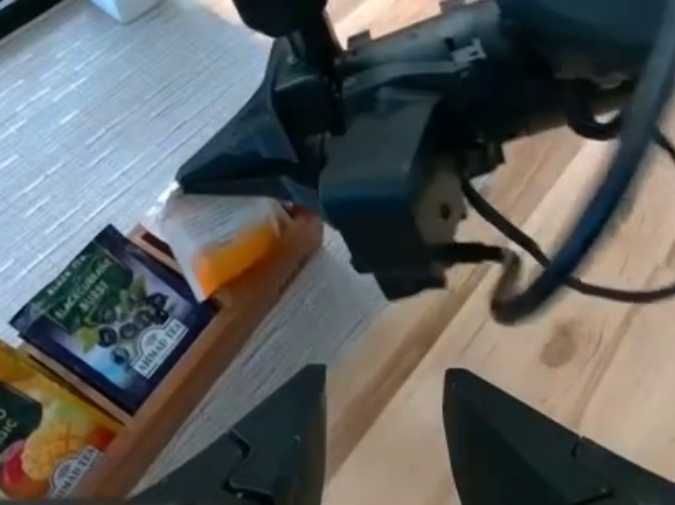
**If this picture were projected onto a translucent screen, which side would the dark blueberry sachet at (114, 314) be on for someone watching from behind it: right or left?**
Right.

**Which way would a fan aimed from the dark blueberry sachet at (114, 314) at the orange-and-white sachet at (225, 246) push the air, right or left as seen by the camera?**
Right.

